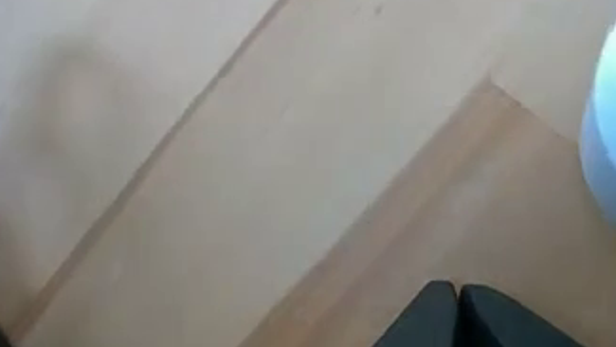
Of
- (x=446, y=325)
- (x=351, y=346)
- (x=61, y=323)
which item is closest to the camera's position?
(x=446, y=325)

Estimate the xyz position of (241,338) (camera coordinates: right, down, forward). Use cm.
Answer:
(-1.3, 3.3, 12.5)

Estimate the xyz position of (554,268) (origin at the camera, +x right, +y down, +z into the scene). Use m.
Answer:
(0.043, 0.017, 0.103)

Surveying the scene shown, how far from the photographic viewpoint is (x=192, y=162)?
138 mm

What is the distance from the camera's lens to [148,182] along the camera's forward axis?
14.2cm

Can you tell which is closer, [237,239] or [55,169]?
[237,239]

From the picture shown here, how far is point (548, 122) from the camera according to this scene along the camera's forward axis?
0.351ft

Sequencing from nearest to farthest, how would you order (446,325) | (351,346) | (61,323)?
1. (446,325)
2. (351,346)
3. (61,323)

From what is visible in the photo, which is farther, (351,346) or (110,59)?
(110,59)

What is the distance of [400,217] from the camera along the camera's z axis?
0.115m

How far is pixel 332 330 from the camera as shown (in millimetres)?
117

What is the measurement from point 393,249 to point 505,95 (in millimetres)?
35

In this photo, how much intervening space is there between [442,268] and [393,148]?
2.5 centimetres

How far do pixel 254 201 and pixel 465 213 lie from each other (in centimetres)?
4.4

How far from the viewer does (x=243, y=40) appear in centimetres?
13.8

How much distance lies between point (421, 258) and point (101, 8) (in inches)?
3.95

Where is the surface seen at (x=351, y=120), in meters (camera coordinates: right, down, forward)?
(0.009, -0.010, 0.123)

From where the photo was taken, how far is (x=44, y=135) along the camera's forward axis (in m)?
0.158

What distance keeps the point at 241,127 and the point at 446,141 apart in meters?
0.045

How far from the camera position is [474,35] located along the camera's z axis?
0.115m

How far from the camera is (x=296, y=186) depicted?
0.413 feet

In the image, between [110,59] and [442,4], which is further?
[110,59]

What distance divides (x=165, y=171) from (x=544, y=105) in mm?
82
